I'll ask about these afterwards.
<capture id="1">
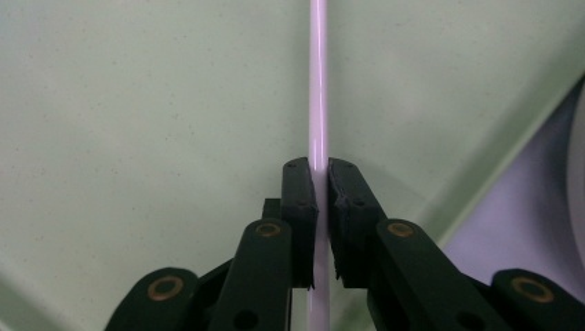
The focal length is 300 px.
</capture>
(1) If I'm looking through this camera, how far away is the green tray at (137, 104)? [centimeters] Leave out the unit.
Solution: 11.9
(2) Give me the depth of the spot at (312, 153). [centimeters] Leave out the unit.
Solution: 10.0
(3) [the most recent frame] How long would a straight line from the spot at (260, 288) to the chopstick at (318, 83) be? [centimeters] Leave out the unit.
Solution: 8.0
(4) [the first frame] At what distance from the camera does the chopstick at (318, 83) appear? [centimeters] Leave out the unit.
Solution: 11.1
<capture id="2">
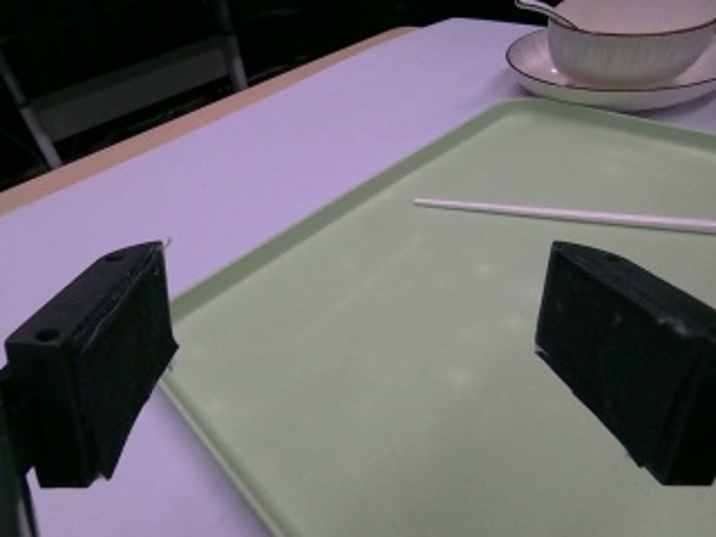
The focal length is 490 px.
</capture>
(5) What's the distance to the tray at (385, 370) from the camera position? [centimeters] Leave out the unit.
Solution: 23.3
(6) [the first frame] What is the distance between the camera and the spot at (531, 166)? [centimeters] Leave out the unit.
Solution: 11.2
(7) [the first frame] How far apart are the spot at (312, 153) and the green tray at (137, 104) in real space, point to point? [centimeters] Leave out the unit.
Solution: 7.4
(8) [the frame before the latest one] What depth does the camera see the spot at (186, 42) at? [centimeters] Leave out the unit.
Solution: 11.7
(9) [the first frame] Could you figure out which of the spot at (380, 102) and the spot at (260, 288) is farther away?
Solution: spot at (380, 102)
